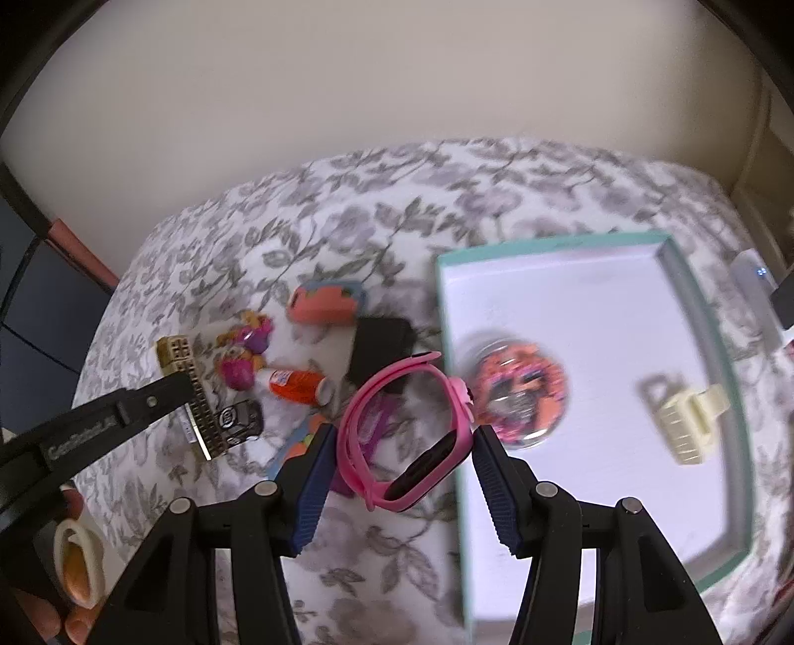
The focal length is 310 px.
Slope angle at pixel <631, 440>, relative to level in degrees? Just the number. 0
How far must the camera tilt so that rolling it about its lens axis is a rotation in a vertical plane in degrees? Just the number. 57
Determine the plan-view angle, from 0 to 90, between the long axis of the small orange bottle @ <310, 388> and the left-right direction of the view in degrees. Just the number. 14
